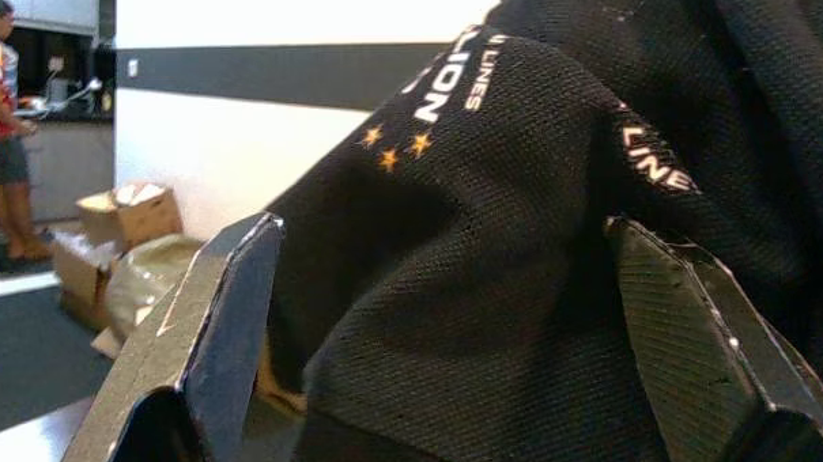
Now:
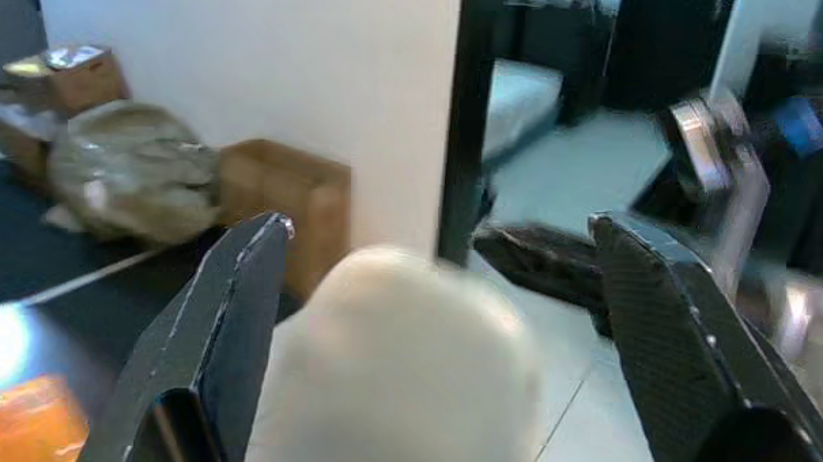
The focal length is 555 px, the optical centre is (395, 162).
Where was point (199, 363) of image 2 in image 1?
on the gripper
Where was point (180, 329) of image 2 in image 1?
on the gripper
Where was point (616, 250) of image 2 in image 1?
on the gripper
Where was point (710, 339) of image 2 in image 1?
on the gripper
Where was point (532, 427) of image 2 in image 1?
out of view
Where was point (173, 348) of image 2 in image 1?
on the gripper
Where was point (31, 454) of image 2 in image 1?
out of view
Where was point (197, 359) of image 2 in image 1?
on the gripper
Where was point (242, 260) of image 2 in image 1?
on the gripper
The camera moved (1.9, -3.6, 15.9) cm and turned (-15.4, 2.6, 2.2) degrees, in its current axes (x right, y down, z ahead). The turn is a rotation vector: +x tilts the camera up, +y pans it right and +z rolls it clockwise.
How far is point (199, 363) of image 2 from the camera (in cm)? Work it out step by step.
Same point in image 1: it moves with the camera, so can't triangulate
Estimated depth ≈ 6.8 cm
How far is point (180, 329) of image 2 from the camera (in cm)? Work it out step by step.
Same point in image 1: it moves with the camera, so can't triangulate
Estimated depth ≈ 7.5 cm
